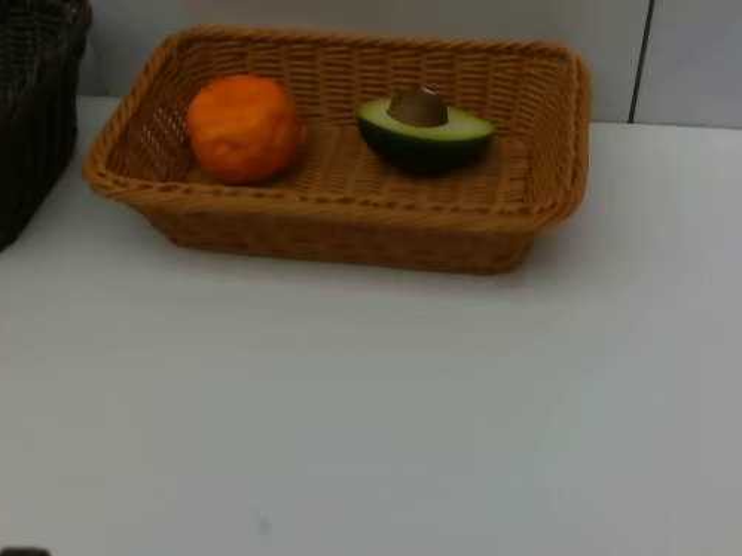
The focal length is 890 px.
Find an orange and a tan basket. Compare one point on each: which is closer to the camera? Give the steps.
Orange: pixel (244, 122), depth: about 56.3 cm
Tan basket: pixel (339, 207), depth: about 49.7 cm
Depths: 49.7 < 56.3
Closer: tan basket
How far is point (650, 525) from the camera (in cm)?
42.6
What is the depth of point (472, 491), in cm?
44.5
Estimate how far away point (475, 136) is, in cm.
58.7
